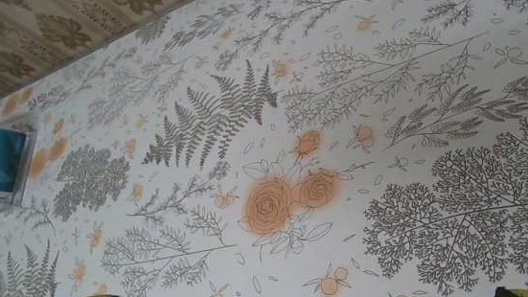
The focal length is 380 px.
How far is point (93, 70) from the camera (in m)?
0.489
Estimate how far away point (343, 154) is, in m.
0.269
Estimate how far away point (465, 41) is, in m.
0.256
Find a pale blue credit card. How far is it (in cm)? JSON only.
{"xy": [9, 141], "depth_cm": 47.5}
